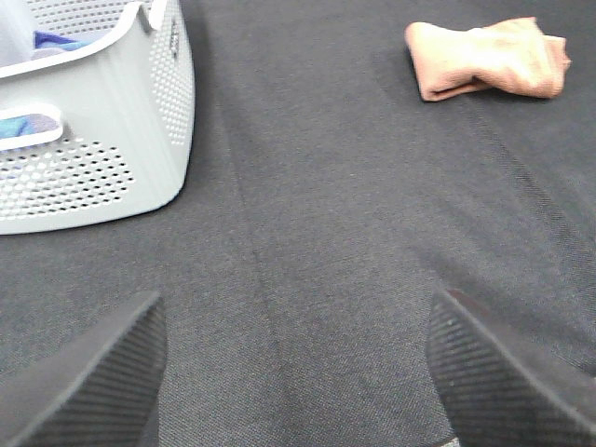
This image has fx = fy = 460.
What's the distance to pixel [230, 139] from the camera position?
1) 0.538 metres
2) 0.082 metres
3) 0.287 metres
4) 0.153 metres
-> 1
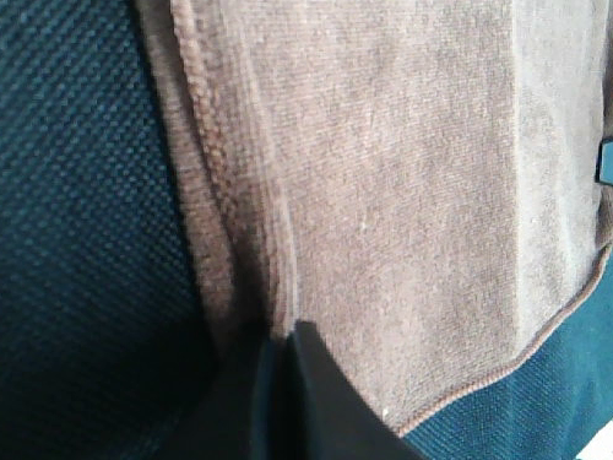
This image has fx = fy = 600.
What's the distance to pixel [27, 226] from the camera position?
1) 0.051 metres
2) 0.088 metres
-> 2
